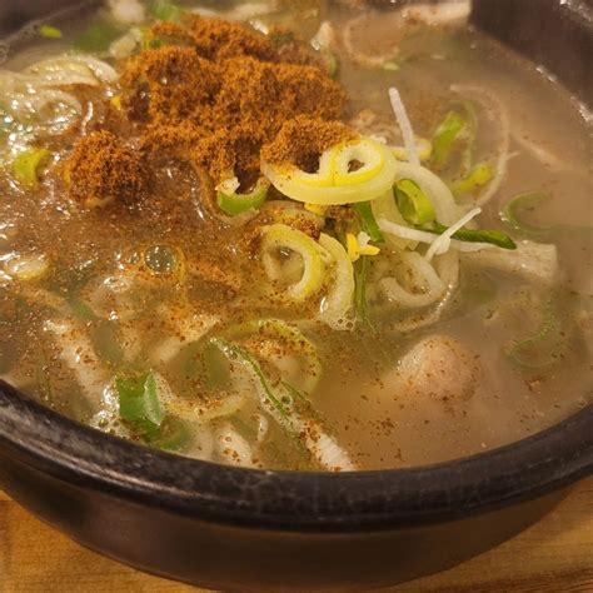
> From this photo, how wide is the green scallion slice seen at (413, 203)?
0.3 inches
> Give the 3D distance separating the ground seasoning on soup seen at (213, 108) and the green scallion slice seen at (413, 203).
2.3 inches
